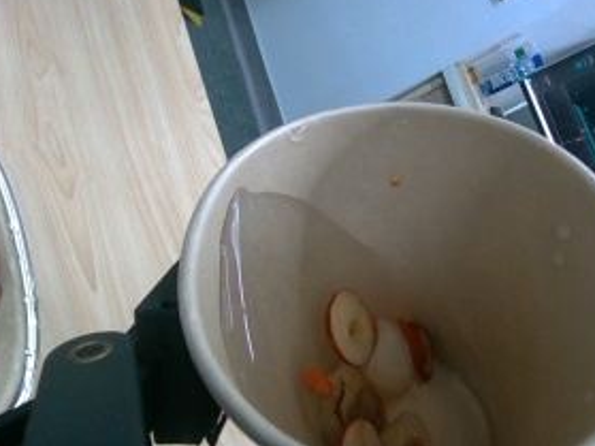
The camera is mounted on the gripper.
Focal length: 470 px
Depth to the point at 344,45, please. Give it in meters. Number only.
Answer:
1.58
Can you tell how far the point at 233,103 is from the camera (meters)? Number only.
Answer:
1.66
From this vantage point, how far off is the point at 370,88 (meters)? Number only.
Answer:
1.53
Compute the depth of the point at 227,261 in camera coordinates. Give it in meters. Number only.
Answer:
0.08
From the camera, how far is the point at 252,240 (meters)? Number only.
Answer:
0.09
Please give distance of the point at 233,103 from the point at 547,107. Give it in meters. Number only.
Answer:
1.13
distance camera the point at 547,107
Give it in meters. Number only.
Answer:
1.60
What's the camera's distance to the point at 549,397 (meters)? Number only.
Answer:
0.08
